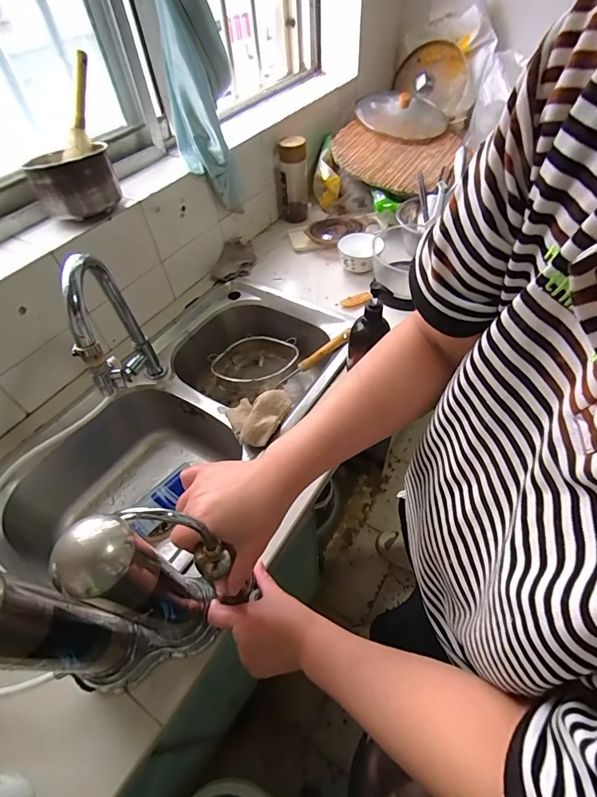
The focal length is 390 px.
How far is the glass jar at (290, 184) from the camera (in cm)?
109.6
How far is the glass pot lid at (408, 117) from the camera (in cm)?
119.9
